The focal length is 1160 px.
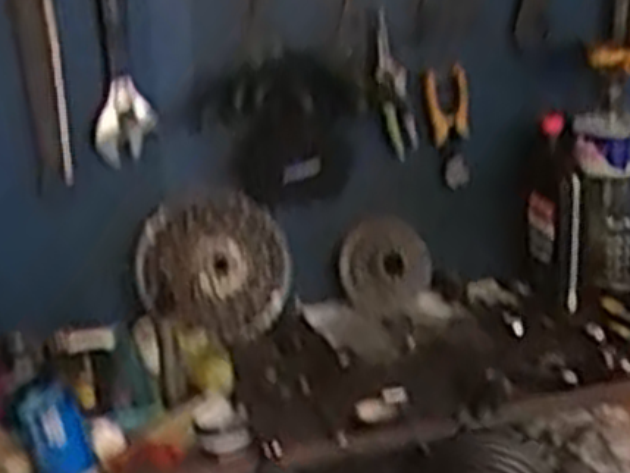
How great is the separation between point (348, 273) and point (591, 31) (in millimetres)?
474

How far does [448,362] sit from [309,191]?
0.976ft

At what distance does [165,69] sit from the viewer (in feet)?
4.659

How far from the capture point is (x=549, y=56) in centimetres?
155.5

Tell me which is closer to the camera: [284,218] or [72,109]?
[72,109]

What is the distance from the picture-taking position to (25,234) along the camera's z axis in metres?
1.407

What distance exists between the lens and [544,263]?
5.307 feet

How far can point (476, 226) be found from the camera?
5.351 feet

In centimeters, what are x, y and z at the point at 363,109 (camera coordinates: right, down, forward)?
(6.2, -15.9, 146.0)

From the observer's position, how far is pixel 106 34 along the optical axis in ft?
4.599

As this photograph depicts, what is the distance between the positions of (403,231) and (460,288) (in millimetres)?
114

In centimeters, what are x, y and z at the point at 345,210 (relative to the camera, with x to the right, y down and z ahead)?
(4.3, -3.5, 159.5)

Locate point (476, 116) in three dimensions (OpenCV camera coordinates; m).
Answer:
(0.225, -0.166, 1.602)

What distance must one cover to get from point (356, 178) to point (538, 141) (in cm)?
25.8

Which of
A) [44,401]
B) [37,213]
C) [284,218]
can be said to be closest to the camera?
[44,401]

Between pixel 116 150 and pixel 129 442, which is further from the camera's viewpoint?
pixel 116 150

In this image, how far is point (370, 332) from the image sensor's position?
1.531 metres

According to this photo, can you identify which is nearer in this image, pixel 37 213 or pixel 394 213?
pixel 37 213

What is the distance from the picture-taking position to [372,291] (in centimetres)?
158.0

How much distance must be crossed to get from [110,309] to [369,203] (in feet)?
1.220

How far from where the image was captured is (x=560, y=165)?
5.193 feet

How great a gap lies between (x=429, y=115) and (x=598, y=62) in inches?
9.28

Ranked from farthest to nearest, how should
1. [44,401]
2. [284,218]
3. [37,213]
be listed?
[284,218], [37,213], [44,401]
